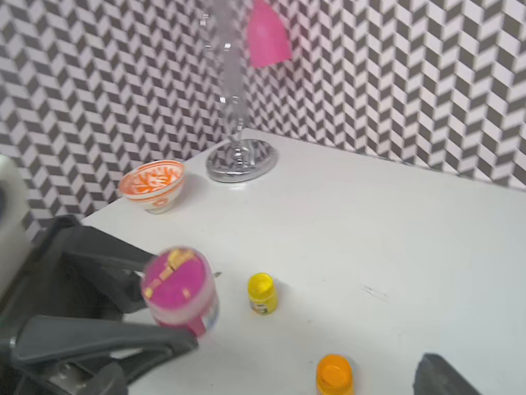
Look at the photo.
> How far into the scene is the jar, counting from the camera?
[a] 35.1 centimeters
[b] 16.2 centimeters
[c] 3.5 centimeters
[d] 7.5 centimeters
[b]
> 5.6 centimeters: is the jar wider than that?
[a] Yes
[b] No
[b]
